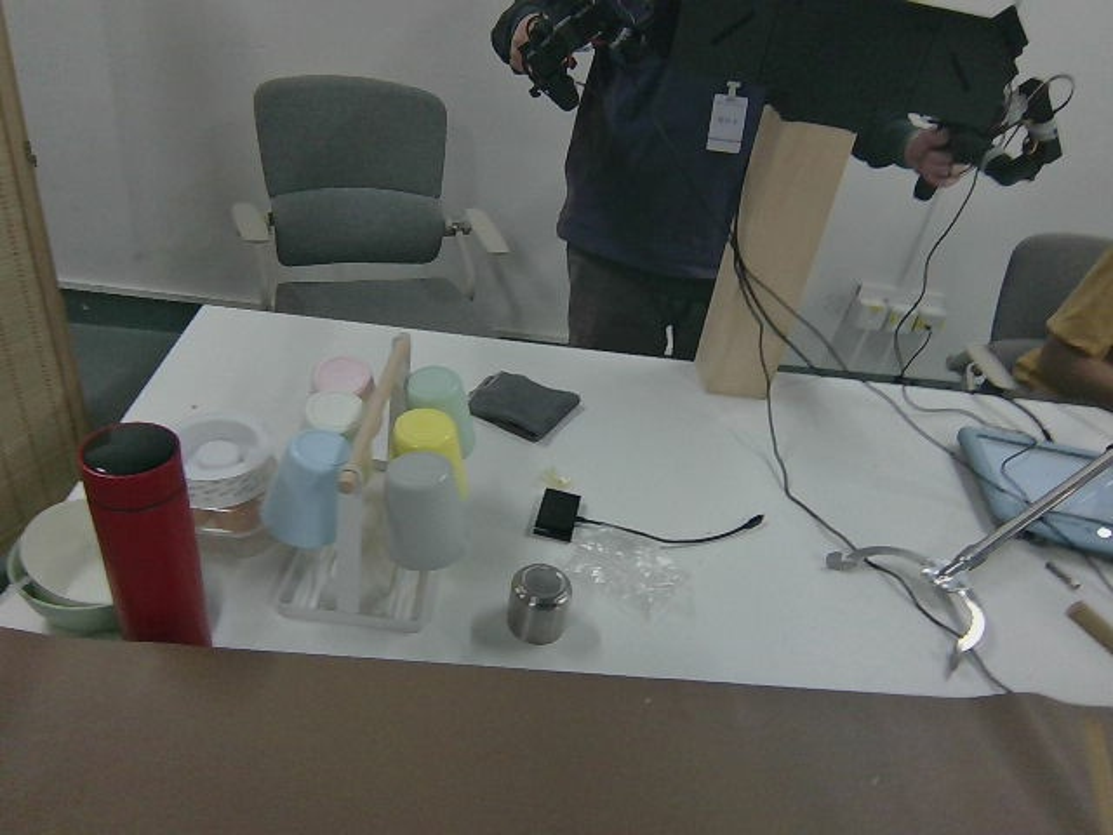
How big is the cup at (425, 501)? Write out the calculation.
Real span ≈ 10.1 cm
Opposite edges: (423, 452), (429, 570)
Span in pixels = √((429 - 423)² + (570 - 452)²) = 118 px
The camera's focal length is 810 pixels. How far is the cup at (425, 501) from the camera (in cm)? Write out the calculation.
Distance = focal length × real span / span in pixels = 810 × 10.1 / 118 = 69.3 cm
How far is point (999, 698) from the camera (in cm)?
63.8
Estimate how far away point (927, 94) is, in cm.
96.3
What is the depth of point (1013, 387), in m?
1.696
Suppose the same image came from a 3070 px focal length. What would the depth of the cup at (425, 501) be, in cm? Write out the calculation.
Distance = focal length × real span / span in pixels = 3070 × 10.1 / 118 = 262.8 cm
